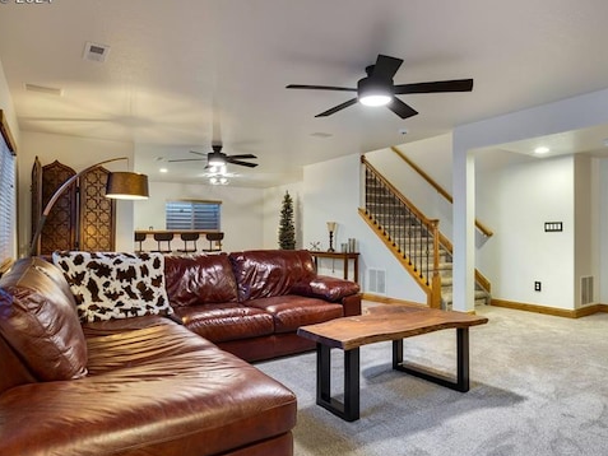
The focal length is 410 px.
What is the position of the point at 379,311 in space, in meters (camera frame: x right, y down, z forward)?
(0.58, 0.64, 3.15)

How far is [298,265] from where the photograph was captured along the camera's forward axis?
14.9 ft

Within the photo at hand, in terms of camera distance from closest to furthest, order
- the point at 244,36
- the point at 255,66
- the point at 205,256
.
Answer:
the point at 244,36
the point at 255,66
the point at 205,256

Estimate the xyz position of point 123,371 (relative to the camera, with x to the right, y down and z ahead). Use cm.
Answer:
(-85, 67, 192)

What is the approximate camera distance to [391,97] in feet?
10.3

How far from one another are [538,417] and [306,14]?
2.80 metres

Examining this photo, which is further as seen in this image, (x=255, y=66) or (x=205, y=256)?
(x=205, y=256)

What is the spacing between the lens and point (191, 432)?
1449 mm

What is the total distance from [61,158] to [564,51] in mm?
5911

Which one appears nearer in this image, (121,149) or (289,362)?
(289,362)

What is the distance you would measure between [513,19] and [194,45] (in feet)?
7.07

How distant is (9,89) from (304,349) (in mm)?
3657

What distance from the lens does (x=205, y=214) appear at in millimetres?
11327

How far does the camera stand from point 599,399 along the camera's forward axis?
2.67 m

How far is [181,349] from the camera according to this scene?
2.24 metres

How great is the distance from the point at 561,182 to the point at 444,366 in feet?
11.6

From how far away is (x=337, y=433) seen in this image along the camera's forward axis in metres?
2.21

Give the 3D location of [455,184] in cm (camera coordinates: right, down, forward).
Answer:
(195, -57, 526)

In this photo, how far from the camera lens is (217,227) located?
37.4ft

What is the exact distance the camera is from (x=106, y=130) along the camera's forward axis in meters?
5.41

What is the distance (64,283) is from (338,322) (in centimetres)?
180

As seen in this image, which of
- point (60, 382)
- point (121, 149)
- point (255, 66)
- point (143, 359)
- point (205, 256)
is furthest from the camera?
point (121, 149)

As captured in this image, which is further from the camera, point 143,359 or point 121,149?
point 121,149
